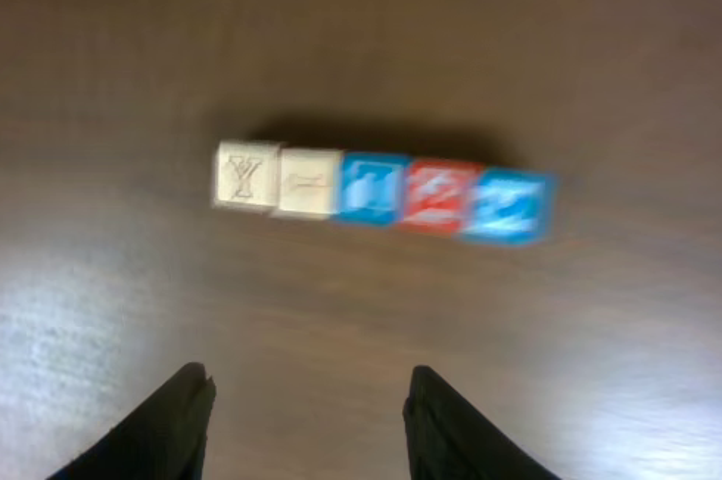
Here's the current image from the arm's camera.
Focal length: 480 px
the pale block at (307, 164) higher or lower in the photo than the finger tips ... higher
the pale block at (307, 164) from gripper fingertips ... 14.6 cm
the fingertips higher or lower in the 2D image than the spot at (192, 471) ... higher
